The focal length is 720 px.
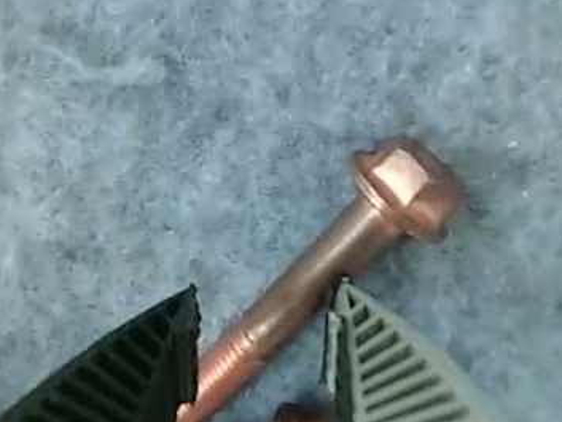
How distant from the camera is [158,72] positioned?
0.410ft

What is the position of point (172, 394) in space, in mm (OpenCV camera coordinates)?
(-17, 29, 113)

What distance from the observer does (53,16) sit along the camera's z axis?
12.4 cm

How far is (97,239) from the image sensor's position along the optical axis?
0.137m

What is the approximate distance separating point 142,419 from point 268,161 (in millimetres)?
51

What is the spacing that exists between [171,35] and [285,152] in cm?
2.8

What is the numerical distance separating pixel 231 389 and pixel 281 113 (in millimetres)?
54

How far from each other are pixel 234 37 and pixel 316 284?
0.150 feet

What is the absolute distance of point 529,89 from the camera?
120mm

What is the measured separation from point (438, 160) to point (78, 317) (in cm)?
7.6

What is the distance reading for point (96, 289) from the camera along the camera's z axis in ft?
0.460

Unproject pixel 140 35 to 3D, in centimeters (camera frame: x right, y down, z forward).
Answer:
(-2.4, -3.0, 12.3)

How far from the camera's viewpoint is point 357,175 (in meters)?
0.122

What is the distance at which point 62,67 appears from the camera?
126mm

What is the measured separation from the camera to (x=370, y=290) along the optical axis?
134 millimetres

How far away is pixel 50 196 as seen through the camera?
0.442 ft

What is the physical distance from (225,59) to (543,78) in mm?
52

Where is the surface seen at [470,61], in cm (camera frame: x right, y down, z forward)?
(3.1, -2.5, 11.9)
